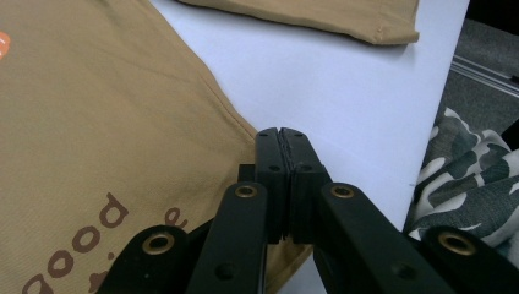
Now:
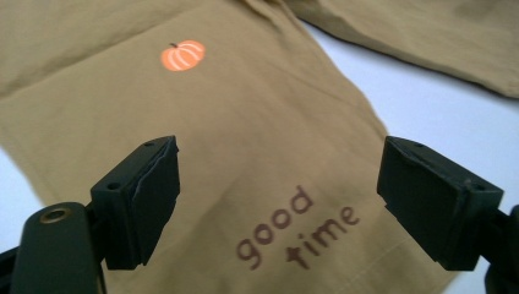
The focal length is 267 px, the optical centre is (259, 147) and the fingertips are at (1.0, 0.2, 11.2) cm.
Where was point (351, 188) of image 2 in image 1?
[180, 183]
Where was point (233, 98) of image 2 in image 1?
[42, 97]
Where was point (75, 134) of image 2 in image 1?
out of view
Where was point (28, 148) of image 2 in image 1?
out of view
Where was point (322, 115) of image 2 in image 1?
[153, 100]
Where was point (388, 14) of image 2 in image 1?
out of view
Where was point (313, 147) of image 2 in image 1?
[137, 141]
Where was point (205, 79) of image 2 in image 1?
[9, 77]
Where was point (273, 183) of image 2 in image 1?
[80, 195]
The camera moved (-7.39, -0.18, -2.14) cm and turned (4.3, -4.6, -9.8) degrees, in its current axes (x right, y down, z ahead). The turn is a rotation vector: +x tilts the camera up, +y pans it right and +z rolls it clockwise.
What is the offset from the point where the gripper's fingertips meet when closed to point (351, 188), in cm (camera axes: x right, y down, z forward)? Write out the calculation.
Same point in image 1: (180, 183)
Lens distortion: small
Without the rotation = (180, 183) rotated by (-4.3, 4.6, 9.8) degrees = (195, 190)
Parallax in x = 195 - 351 = -156 px
Pixels from centre = 195 - 259 = -64 px
Depth = (focal length · move right - pixels from centre · move ahead) / parallax = (267 · (-7.39) - (-64) · (-2.14)) / (-156) = (-1973.13 - 136.96) / (-156) = -2110.09 / (-156) = 13.5 cm
Right of the camera = (x - centre x) · depth / focal length = (351 - 259) · 13.5 / 267 = 4.7 cm
Down from the camera = (y - centre y) · depth / focal length = (188 - 147) · 13.5 / 267 = 2.1 cm
From the fingertips = (right, down, depth) - fingertips = (4.7, 2.1, 13.5) - (1.0, 0.2, 11.2) = (3.7, 1.9, 2.3) cm
Would the fingertips close on that exact spot? no
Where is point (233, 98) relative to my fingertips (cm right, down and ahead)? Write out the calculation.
Same point in image 1: (42, 97)
Lens distortion: small
Without the rotation = (42, 97) rotated by (-4.3, 4.6, 9.8) degrees = (87, 88)
Parallax in x = 87 - 233 = -146 px
Pixels from centre = 87 - 259 = -172 px
Depth = (focal length · move right - pixels from centre · move ahead) / parallax = (267 · (-7.39) - (-172) · (-2.14)) / (-146) = (-1973.13 - 368.08) / (-146) = -2341.21 / (-146) = 16.0 cm
Right of the camera = (x - centre x) · depth / focal length = (233 - 259) · 16.0 / 267 = -1.6 cm
Down from the camera = (y - centre y) · depth / focal length = (98 - 147) · 16.0 / 267 = -2.9 cm
From the fingertips = (right, down, depth) - fingertips = (-1.6, -2.9, 16.0) - (1.0, 0.2, 11.2) = (-2.6, -3.1, 4.8) cm
Would the fingertips close on that exact spot? no
